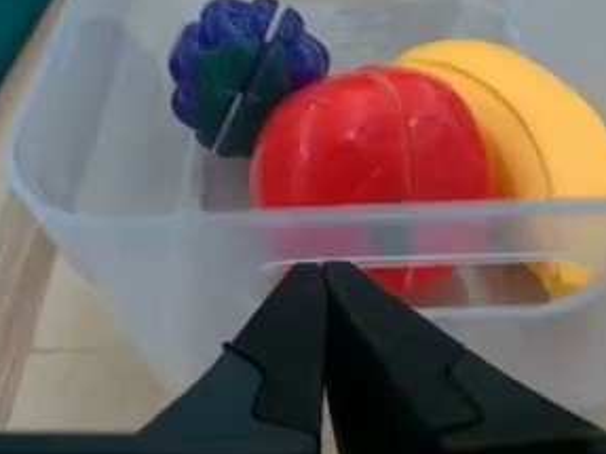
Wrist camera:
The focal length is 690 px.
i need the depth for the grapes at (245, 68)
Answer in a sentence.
The depth is 7.4 inches.
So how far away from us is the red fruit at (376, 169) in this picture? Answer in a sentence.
I'd say 6.2 inches.
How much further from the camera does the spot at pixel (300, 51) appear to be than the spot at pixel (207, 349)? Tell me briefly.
1.6 inches farther.
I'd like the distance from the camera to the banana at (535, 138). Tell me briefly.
Roughly 6.7 inches.
